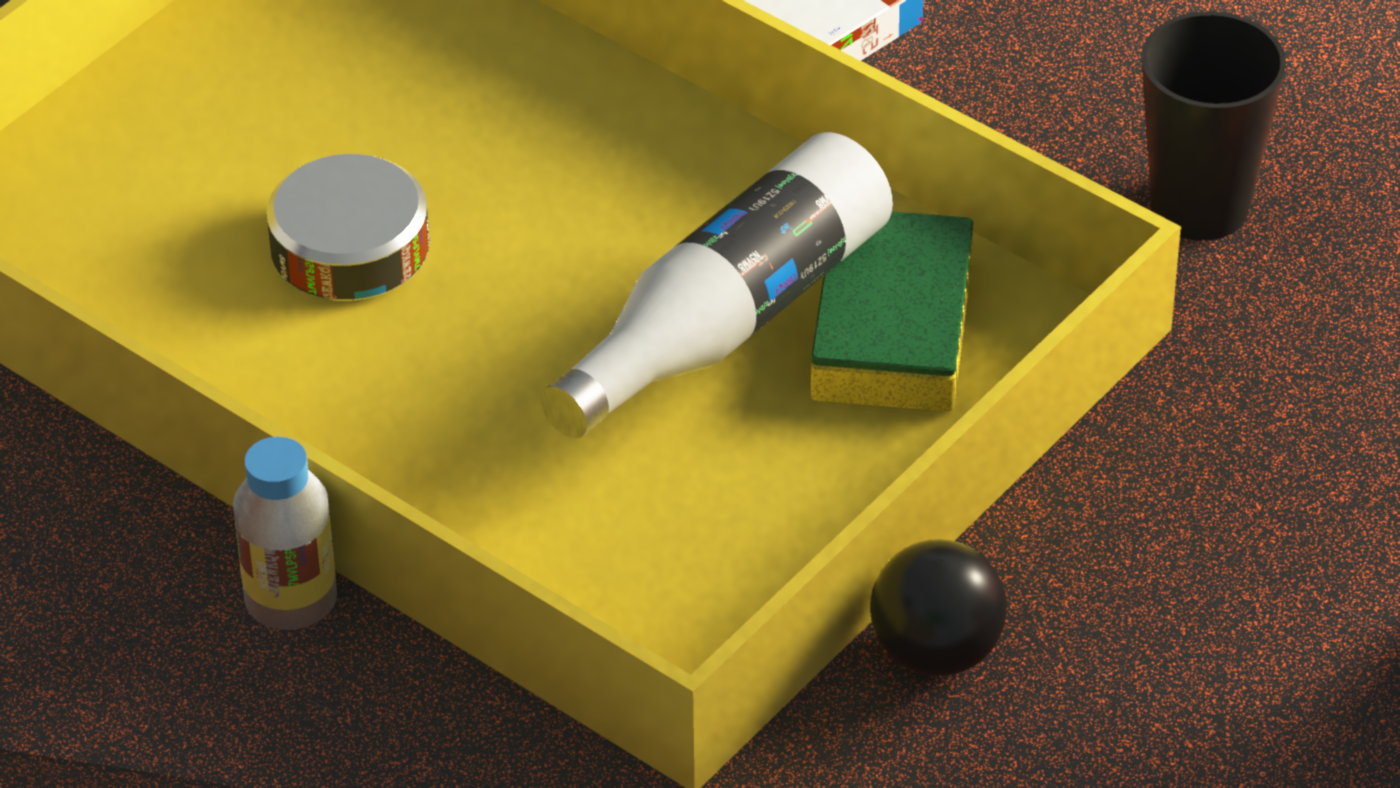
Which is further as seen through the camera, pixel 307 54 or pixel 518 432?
pixel 307 54

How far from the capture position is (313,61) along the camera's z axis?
2572 mm

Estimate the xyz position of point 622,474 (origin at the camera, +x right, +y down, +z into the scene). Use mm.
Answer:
(-40, 41, 2350)

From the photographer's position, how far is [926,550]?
2.228 m

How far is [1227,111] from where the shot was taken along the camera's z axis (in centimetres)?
238.8

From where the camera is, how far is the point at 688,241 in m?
2.330

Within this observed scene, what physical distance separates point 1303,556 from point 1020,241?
25.2 centimetres

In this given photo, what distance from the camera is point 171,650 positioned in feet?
7.459

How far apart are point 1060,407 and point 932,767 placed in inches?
9.07

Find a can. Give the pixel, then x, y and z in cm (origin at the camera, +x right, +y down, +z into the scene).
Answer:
[348,227], at (-18.5, -8.8, 242.8)

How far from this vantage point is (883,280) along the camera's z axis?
7.871 ft

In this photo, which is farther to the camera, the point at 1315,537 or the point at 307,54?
the point at 307,54

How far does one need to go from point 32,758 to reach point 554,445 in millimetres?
320

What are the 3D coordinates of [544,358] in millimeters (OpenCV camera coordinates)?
(-81, -19, 2408)

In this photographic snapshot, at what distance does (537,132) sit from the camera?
2530mm

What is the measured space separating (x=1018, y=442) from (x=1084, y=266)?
141 millimetres

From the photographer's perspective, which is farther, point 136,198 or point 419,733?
point 136,198

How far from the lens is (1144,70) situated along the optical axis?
2.406 meters

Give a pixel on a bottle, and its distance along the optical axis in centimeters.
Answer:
[729,277], 231.3 centimeters
